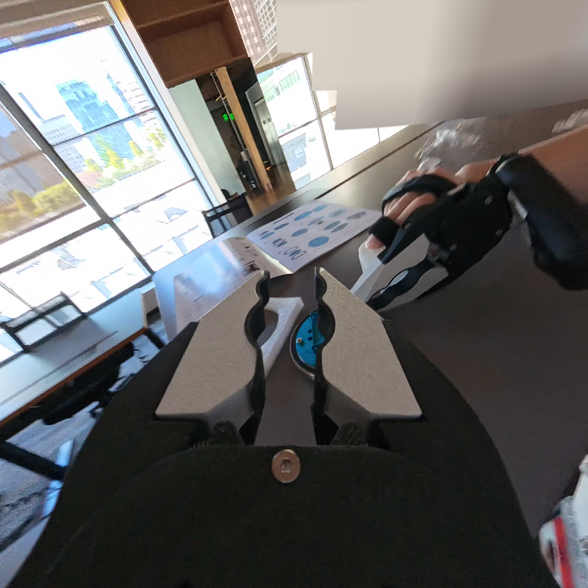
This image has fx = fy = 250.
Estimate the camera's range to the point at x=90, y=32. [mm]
Roughly 2366 mm
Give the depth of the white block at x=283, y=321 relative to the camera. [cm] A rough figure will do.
Roughly 30 cm
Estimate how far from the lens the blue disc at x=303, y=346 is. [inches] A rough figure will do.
Roughly 10 in
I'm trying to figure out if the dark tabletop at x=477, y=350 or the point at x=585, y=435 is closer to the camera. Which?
The point at x=585, y=435
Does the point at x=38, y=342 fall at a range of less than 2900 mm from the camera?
Yes
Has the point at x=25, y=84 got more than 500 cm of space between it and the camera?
No
